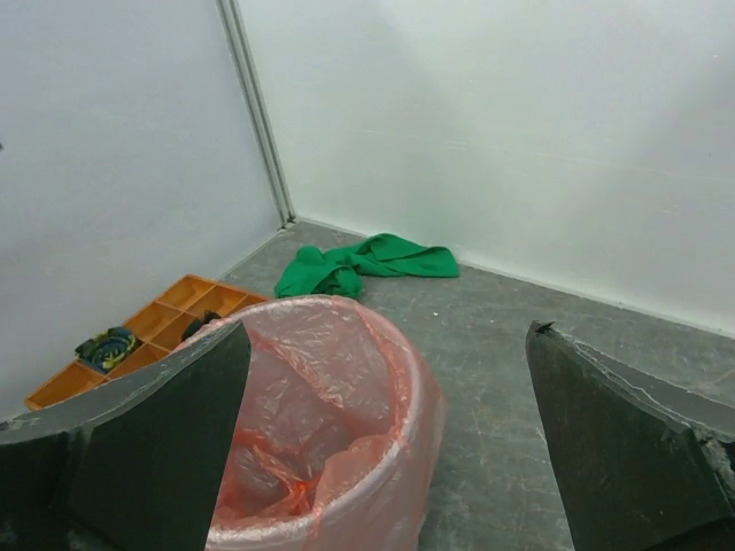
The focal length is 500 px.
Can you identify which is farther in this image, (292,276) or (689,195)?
(292,276)

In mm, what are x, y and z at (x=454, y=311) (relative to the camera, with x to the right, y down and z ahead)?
(152, 63, 861)

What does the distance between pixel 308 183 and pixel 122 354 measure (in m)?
0.54

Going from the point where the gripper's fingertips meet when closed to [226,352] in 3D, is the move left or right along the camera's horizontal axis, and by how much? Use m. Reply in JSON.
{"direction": "left", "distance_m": 0.042}

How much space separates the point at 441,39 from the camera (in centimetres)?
77.9

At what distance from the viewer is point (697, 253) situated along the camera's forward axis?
2.330ft

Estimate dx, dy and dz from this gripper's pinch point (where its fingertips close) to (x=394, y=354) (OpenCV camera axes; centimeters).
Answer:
(1.8, 5.1, 28.3)

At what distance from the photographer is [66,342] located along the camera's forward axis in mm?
923

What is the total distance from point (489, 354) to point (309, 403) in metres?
0.36

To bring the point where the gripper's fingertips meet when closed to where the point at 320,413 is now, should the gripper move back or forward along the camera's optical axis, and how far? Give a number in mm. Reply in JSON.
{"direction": "forward", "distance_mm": 371}

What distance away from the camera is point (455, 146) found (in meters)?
0.87

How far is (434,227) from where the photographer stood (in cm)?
99.7

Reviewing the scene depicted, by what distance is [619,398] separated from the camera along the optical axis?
8.7 cm

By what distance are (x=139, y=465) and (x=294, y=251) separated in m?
1.02

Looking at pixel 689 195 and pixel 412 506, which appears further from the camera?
pixel 689 195

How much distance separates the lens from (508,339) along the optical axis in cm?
78.7

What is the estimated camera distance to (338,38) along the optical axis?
0.90m

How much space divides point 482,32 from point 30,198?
755 mm

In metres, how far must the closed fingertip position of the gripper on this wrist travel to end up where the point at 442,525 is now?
0.51

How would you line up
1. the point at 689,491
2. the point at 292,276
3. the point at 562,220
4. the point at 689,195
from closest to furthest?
the point at 689,491 → the point at 689,195 → the point at 562,220 → the point at 292,276

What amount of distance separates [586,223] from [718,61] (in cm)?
28.6

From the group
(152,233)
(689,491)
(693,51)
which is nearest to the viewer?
(689,491)

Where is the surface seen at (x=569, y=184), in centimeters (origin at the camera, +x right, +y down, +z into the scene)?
(32.2, -14.6, 77.6)

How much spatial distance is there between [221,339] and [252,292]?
0.81 m

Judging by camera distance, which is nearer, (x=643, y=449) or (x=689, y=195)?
(x=643, y=449)

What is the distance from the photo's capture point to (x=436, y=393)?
0.42m

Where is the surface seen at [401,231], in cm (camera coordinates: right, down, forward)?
(7.4, -9.4, 105.9)
